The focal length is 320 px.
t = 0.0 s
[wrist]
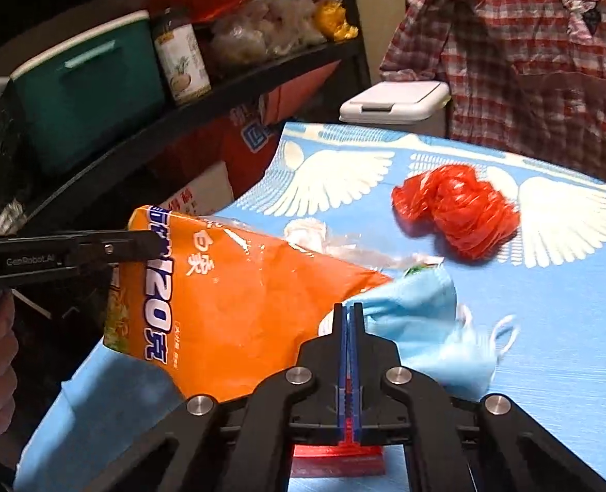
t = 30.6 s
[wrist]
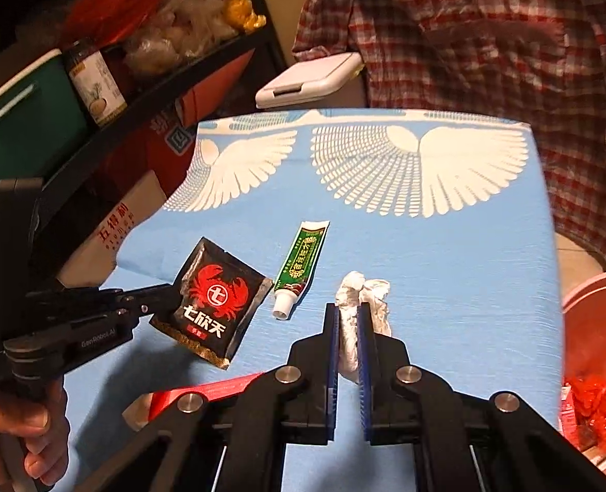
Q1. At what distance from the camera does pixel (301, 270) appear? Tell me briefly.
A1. 0.270 meters.

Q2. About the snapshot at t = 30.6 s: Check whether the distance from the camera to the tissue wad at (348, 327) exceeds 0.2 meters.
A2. No

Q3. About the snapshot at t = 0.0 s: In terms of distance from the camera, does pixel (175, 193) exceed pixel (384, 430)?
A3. Yes

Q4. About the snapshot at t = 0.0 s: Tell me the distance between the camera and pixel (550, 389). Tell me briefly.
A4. 0.144 meters from the camera.

